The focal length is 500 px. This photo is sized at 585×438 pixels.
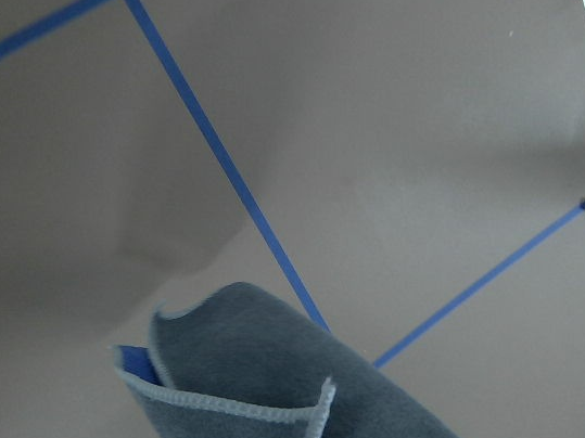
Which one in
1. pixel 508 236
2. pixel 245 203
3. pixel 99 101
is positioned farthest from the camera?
pixel 508 236

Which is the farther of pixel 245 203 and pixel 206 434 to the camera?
pixel 245 203

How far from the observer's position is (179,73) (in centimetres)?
40.2

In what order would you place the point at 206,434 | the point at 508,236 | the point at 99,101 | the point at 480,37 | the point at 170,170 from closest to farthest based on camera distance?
the point at 206,434 → the point at 99,101 → the point at 170,170 → the point at 480,37 → the point at 508,236

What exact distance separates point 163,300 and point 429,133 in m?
0.291

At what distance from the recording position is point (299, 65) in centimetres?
43.6

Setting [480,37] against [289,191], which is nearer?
[289,191]

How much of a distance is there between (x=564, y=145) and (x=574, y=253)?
0.122m

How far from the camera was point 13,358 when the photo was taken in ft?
1.270

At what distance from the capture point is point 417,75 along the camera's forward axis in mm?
477

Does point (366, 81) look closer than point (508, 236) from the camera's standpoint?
Yes

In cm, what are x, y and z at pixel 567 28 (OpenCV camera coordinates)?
(27.8, -19.3, 52.8)

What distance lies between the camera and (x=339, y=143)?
45.9 cm

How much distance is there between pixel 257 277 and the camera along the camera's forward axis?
17.70 inches

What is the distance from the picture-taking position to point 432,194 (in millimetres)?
501

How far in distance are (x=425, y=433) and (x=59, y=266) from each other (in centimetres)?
30.7

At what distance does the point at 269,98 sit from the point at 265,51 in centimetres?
3.8

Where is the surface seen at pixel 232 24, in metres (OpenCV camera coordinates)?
(-0.048, -0.158, 0.411)

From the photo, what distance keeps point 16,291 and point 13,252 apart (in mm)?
31

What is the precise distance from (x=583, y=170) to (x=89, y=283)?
0.517 metres

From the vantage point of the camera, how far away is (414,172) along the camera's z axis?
1.609 feet

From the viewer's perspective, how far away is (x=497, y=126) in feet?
1.694

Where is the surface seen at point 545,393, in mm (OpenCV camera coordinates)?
(294, 203, 594)
